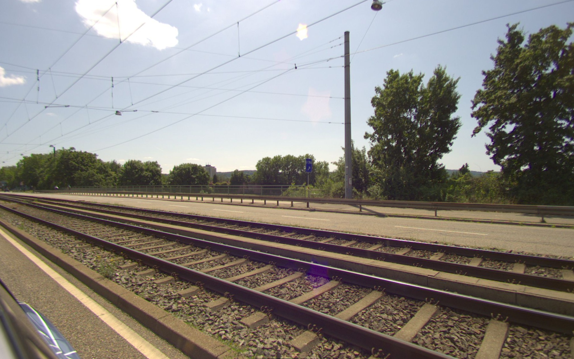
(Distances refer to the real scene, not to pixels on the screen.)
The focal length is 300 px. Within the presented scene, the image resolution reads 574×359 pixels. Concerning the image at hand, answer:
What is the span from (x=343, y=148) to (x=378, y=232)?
1554 cm

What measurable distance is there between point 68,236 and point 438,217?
49.4 ft

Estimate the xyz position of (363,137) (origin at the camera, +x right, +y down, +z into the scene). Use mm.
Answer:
(7521, -3676, 27748)

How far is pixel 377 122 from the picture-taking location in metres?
28.0

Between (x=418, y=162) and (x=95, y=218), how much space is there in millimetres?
21346

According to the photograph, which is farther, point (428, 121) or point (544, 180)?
point (428, 121)

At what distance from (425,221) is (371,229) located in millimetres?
4238

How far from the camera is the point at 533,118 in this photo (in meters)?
15.6

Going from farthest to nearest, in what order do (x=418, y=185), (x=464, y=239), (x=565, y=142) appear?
(x=418, y=185), (x=565, y=142), (x=464, y=239)

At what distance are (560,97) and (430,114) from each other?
7674mm

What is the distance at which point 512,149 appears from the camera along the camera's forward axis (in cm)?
1636

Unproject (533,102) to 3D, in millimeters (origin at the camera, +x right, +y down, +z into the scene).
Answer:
(13067, -3844, 15549)

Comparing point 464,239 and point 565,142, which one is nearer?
point 464,239

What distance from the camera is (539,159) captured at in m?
16.1

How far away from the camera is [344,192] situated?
74.4 ft

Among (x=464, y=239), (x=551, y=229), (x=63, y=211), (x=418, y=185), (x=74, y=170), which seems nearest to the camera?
(x=464, y=239)

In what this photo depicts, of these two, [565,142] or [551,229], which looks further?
[565,142]

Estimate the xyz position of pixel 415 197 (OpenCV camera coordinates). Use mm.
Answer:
(8705, 1225, 19593)

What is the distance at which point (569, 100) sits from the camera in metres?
15.3

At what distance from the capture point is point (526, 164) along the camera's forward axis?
16.4 meters

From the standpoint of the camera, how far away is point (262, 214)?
55.0ft

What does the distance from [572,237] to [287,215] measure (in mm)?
11162

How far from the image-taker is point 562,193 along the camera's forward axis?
15.3 metres
